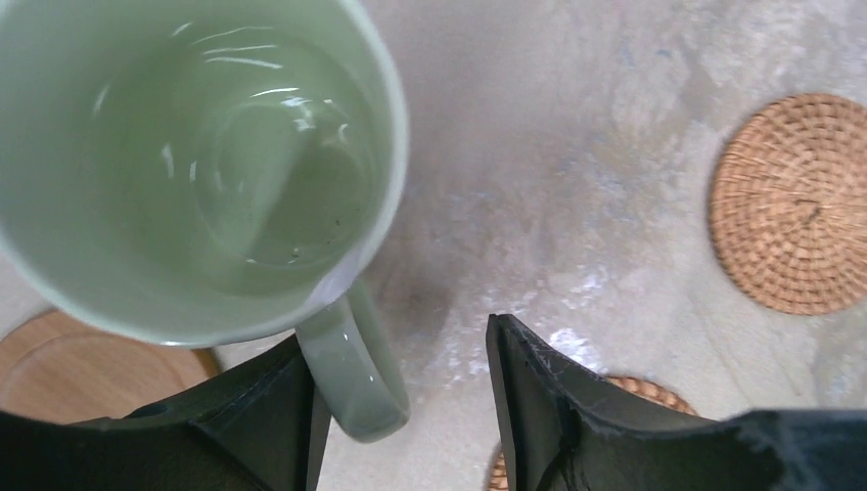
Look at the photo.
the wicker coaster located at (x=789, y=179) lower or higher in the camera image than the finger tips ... higher
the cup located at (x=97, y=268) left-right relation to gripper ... left
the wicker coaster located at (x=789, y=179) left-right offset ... right: 16 cm
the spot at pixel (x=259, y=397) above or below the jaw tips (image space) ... below
